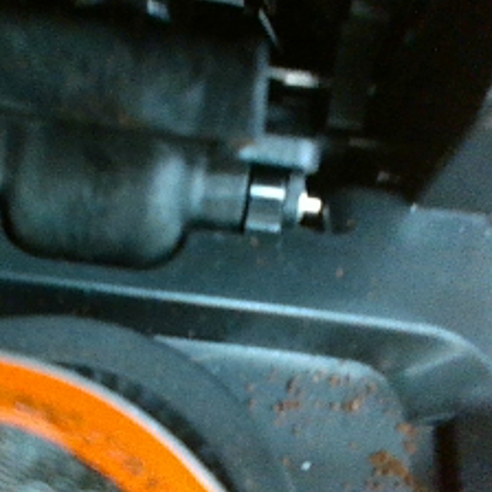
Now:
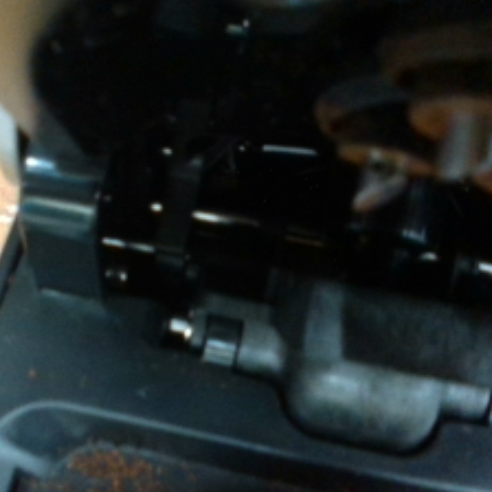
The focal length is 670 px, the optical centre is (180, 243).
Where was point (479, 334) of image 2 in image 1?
[143, 63]
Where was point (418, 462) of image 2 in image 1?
[158, 274]
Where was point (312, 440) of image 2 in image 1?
[35, 258]
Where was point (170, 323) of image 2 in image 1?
out of view
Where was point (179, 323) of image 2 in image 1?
out of view
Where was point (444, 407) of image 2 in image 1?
[194, 214]
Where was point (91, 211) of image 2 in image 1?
out of view
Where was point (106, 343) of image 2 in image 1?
out of view
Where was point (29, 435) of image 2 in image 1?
out of view
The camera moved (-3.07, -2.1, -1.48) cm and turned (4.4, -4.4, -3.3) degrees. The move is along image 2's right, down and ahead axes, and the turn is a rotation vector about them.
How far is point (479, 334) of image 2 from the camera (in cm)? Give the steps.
In image 1: (143, 63)
Lens distortion: small
Corrected for the turn = (143, 63) rotated by (-4.4, 4.4, 3.3) degrees = (203, 117)
Disparity in x = 203 − 479 = -276 px
Pixels from centre = 203 − 180 = 23 px
Depth = (focal length × move right − pixels from centre × move ahead) / disparity = (670 × (-3.07) − 23 × (-1.48)) / (-276) = (-2056.9 − (-34.04)) / (-276) = -2022.86 / (-276) = 7.3 cm
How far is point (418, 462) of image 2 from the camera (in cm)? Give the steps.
In image 1: (158, 274)
Lens distortion: small
Corrected for the turn = (158, 274) rotated by (-4.4, 4.4, 3.3) degrees = (206, 326)
Disparity in x = 206 − 418 = -212 px
Pixels from centre = 206 − 180 = 26 px
Depth = (focal length × move right − pixels from centre × move ahead) / disparity = (670 × (-3.07) − 26 × (-1.48)) / (-212) = (-2056.9 − (-38.48)) / (-212) = -2018.42 / (-212) = 9.5 cm
